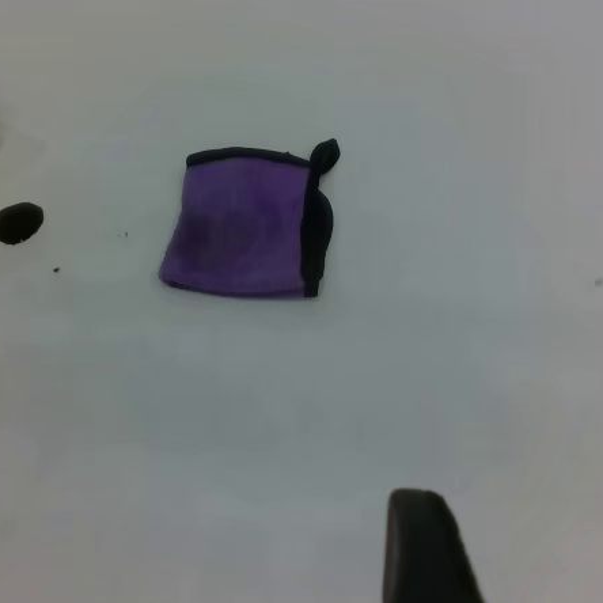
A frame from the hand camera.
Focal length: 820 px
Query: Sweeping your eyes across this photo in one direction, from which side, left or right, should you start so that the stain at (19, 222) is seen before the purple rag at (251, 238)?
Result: Left
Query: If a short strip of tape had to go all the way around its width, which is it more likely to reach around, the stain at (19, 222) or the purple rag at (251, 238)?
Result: The stain
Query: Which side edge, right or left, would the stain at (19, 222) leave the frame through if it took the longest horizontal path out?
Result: Right
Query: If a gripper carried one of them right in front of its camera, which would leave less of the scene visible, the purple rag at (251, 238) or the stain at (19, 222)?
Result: The purple rag
